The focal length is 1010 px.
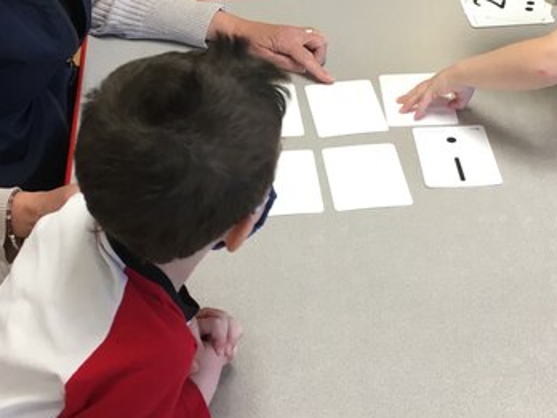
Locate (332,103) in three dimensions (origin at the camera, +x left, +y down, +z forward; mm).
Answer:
(-72, -142, 1349)

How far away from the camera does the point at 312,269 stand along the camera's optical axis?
3.63 ft

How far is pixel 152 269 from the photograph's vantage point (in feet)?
2.72

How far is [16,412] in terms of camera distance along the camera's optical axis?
833mm

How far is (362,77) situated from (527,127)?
0.79ft

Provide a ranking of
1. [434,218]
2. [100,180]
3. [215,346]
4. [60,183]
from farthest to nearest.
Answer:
[60,183] → [434,218] → [215,346] → [100,180]

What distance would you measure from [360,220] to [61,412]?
457mm

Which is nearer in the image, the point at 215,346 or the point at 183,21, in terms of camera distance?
the point at 215,346

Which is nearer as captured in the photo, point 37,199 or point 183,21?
point 37,199

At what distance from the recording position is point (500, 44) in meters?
1.46

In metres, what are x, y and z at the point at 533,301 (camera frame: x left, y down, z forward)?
(-0.26, 0.09, 1.06)

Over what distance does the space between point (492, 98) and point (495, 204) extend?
0.23m

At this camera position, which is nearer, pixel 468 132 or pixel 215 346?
pixel 215 346

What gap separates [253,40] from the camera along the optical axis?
1.43m

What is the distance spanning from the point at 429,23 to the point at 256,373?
28.6 inches

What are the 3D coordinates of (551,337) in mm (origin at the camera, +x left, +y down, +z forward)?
(-270, 125, 1018)

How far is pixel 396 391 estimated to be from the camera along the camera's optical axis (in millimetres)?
970

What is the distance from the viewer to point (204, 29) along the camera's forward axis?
149 centimetres

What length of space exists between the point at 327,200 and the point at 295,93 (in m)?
0.23

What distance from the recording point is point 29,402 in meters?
0.82

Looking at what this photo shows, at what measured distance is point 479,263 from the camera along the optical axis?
110 centimetres

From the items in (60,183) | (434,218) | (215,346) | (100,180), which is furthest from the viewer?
(60,183)

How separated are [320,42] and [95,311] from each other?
71cm
